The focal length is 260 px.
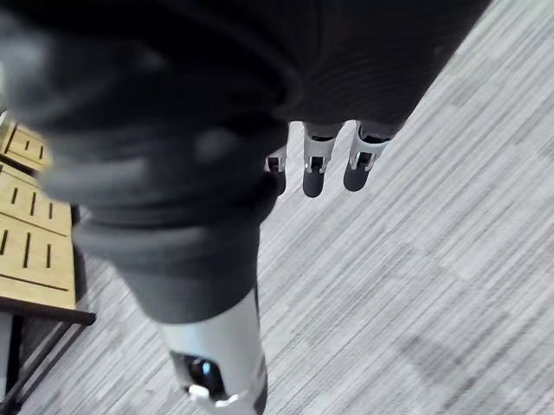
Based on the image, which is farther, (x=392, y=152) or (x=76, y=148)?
(x=392, y=152)

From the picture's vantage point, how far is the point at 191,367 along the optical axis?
0.075 meters

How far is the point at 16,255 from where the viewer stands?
3.021 ft

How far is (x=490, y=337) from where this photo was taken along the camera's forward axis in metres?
0.392

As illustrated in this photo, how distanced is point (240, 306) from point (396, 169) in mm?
614

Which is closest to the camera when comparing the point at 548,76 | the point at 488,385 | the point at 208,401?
the point at 208,401

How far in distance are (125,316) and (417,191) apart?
0.943 meters

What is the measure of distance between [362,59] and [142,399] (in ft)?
2.980

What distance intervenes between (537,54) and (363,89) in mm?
756

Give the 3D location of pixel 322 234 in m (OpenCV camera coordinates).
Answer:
(0.126, 0.041, 0.629)

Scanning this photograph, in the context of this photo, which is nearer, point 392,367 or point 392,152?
point 392,367

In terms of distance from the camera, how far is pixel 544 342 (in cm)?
35.6

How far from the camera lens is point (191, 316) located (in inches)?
2.68

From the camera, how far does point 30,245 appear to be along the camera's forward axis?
98.9 centimetres

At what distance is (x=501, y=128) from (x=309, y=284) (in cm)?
49.5

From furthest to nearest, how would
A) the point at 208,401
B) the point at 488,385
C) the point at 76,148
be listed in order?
the point at 488,385 → the point at 208,401 → the point at 76,148

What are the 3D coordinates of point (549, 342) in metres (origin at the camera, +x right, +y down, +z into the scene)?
(0.390, 0.175, 0.353)

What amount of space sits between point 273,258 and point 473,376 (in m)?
0.436

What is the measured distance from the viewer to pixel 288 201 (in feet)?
2.399

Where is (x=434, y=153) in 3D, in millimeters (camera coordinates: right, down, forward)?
(353, -138, 560)

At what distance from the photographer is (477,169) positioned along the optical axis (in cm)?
49.9

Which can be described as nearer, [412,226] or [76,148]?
[76,148]

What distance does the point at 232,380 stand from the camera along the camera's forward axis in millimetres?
81
